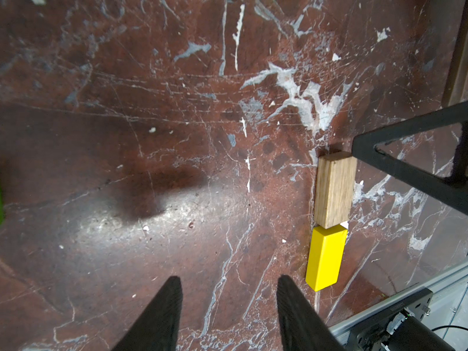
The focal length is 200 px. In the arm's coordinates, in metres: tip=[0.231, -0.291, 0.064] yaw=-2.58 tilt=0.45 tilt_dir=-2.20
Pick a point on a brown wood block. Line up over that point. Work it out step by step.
Brown wood block: pixel (337, 165)
Going straight down, the gripper lands at: (199, 227)
Offset right in the picture: about 0.109 m
Offset up in the picture: about 0.036 m
Picture right, in the arm's axes = (cos(yaw), sin(yaw)) = (cos(-2.58), sin(-2.58)) = (-0.846, -0.533)
Picture up, in the arm's axes = (-sin(yaw), cos(yaw)) = (0.533, -0.846)
Move = offset right * picture right + offset up * picture up = 0.109 * (-0.846, -0.533) + 0.036 * (0.533, -0.846) = (-0.073, -0.089) m
Goal = tip + move = (0.231, -0.291) + (-0.073, -0.089) = (0.158, -0.380) m
Distance to move = sqrt((-0.073)^2 + (-0.089)^2) = 0.115 m
Lined up before moving (within 0.02 m)? 0.115 >= 0.02, so no
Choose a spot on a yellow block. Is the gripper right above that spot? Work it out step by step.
Yellow block: pixel (329, 239)
Going straight down, the gripper lands at: (199, 227)
Offset right in the picture: about 0.116 m
Offset up in the picture: about -0.030 m
Picture right, in the arm's axes = (cos(yaw), sin(yaw)) = (cos(-2.58), sin(-2.58)) = (-0.846, -0.533)
Picture up, in the arm's axes = (-sin(yaw), cos(yaw)) = (0.533, -0.846)
Move = offset right * picture right + offset up * picture up = 0.116 * (-0.846, -0.533) + (-0.030) * (0.533, -0.846) = (-0.114, -0.036) m
Goal = tip + move = (0.231, -0.291) + (-0.114, -0.036) = (0.117, -0.327) m
Distance to move = sqrt((-0.114)^2 + (-0.036)^2) = 0.120 m
Lined up (within 0.02 m)? 0.120 >= 0.02, so no
